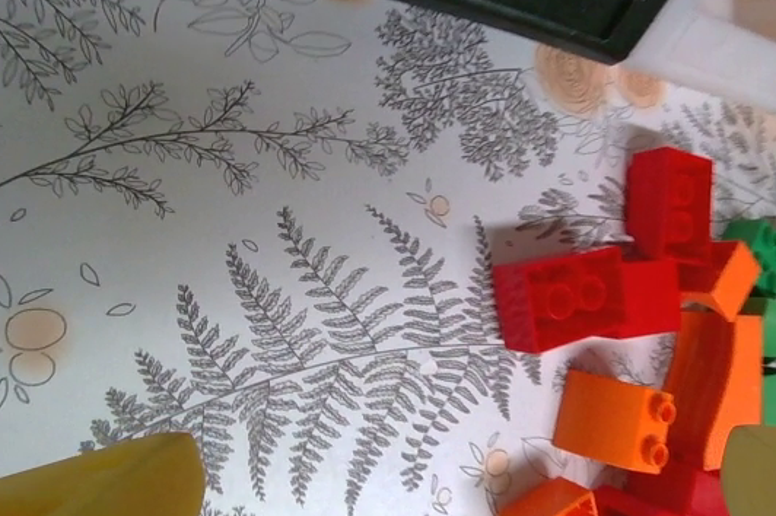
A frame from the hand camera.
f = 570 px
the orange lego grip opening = 0.04m.
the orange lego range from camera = 0.22m.
